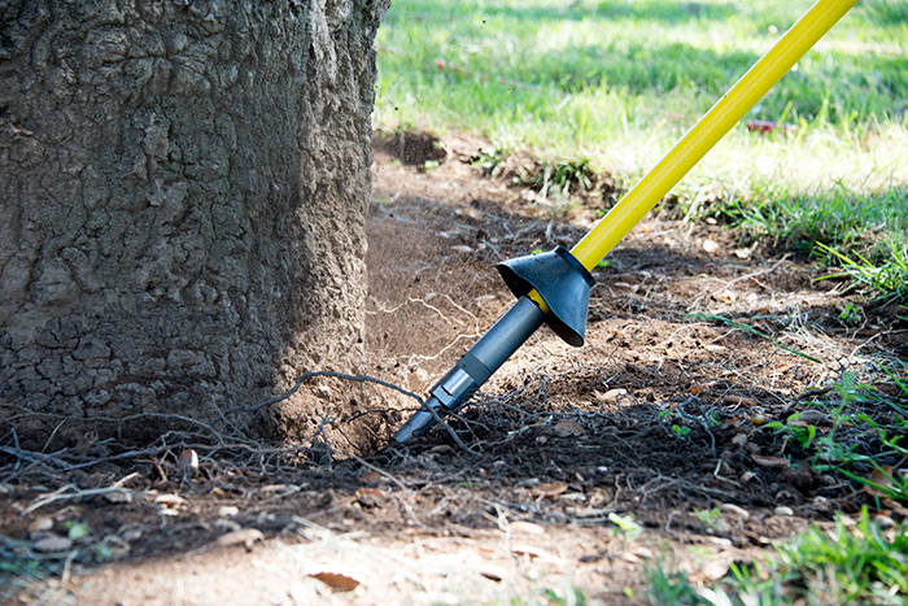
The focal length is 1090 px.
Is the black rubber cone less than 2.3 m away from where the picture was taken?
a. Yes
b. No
a
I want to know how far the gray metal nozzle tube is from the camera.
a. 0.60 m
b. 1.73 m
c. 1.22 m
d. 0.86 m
c
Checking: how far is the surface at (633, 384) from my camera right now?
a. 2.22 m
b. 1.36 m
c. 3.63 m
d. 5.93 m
b
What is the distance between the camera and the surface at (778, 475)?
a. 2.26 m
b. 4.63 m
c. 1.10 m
c
